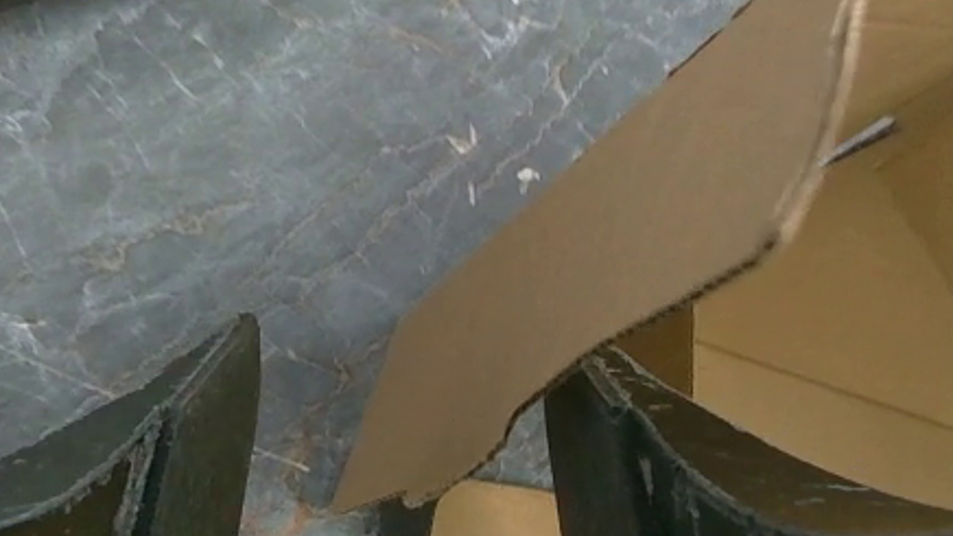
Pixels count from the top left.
### Does the right side of the frame lie nearer to the cardboard at pixel x=890, y=289 than the left side does?
yes

### Viewed in portrait after a clockwise quarter-turn, does the cardboard at pixel x=890, y=289 lie toward the top or bottom?
bottom

